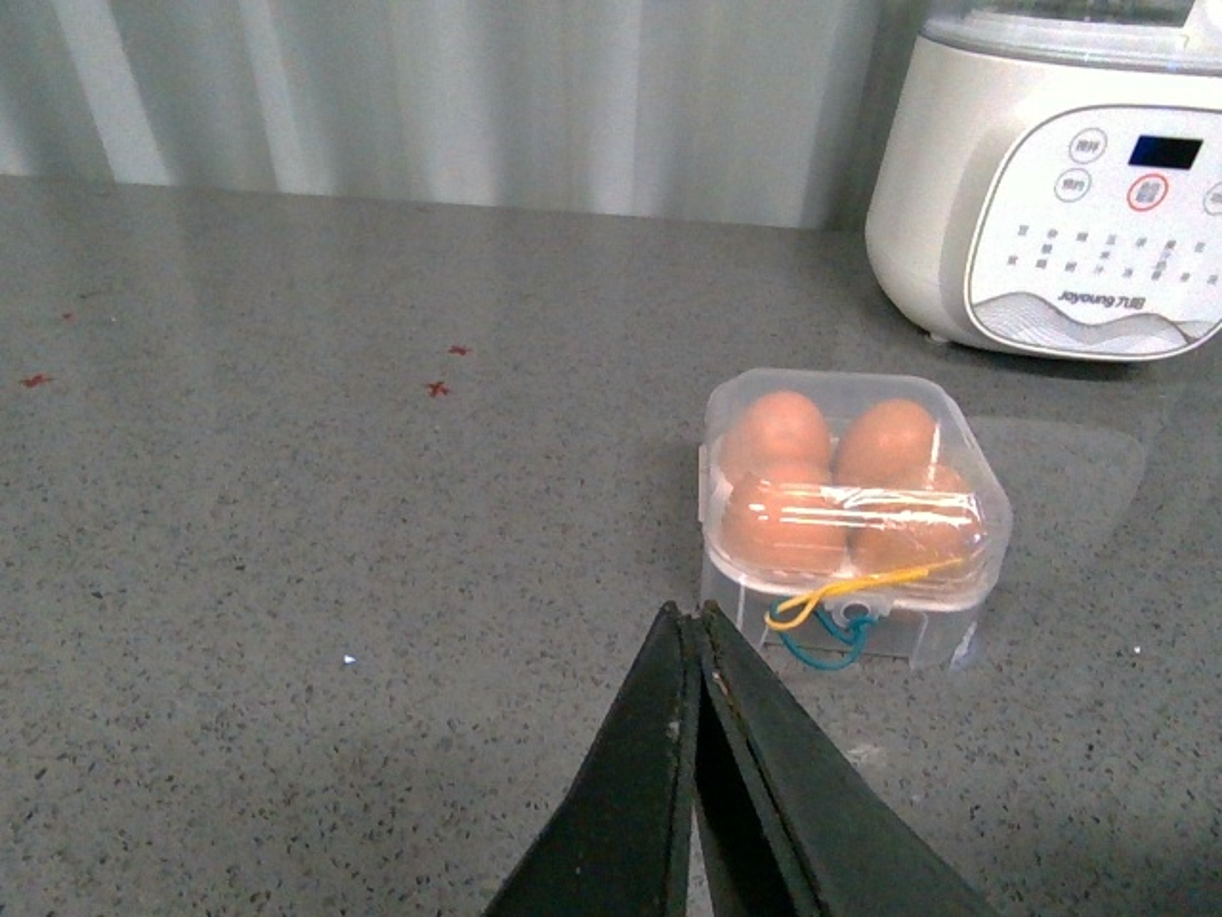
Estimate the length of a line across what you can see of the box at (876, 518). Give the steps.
True size ~ 9.6 cm
Edges: (702, 509), (1011, 526)
Size in the image = sqrt((1011 - 702)**2 + (526 - 509)**2) = 309 px
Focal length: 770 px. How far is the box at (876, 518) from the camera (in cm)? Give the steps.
Distance = focal length * true size / size in the image = 770 * 9.6 / 309 = 23.9 cm
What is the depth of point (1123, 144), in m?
0.377
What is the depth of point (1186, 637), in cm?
28.2
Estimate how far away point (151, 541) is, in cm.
29.9
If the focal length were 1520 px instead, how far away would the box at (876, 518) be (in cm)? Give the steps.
Distance = focal length * true size / size in the image = 1520 * 9.6 / 309 = 47.2 cm
